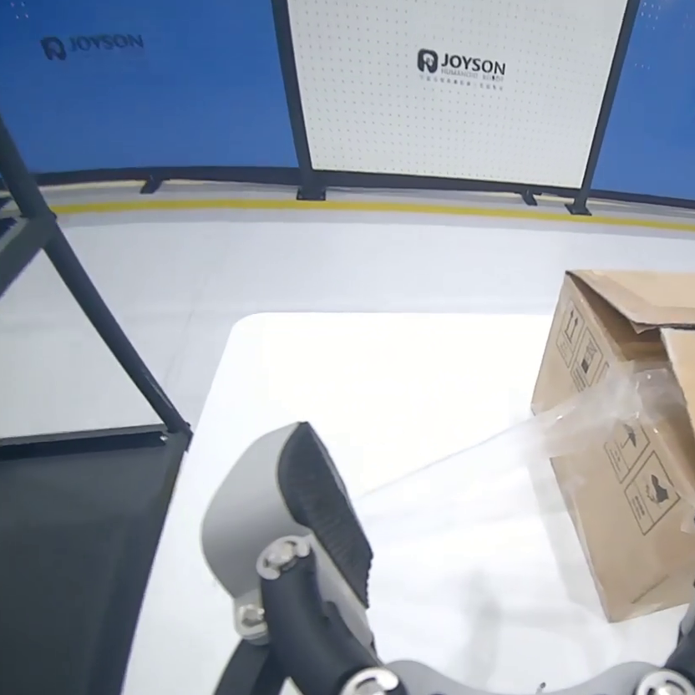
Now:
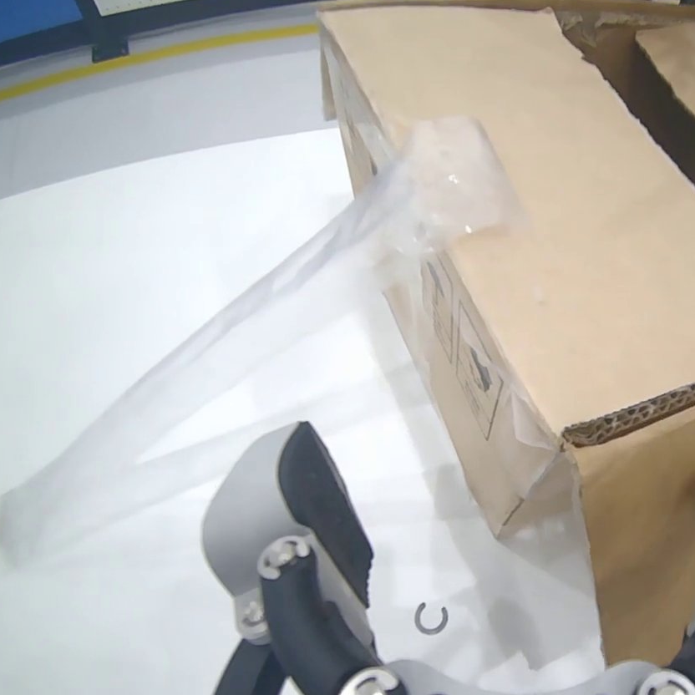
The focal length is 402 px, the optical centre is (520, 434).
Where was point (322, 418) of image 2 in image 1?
[485, 515]
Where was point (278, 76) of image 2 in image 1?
[432, 239]
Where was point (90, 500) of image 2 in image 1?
hidden
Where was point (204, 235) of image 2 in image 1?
[419, 369]
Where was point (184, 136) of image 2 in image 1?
[353, 269]
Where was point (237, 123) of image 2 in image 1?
[395, 267]
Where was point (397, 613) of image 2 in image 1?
[523, 685]
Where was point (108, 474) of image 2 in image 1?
hidden
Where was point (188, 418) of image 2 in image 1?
[392, 495]
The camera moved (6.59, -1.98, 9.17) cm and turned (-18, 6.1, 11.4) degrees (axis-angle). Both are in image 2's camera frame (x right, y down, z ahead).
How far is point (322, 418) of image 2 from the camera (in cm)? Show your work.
In image 1: (485, 515)
Lens distortion: small
With the camera's turn undone = (485, 515) rotated by (18, -6.1, -11.4) degrees = (446, 398)
Parallax in x = 446 - 322 = 124 px
Pixels from centre = 446 - 520 = -74 px
Depth = (focal length * move right - pixels from centre * move ahead) / parallax = (402 * 6.59 - (-74) * 9.17) / 124 = (2649.18 - (-678.58)) / 124 = 3327.76 / 124 = 26.8 cm
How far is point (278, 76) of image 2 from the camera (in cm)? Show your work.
In image 1: (432, 239)
Lens distortion: too large to triangulate
Depth ~ 139.3 cm
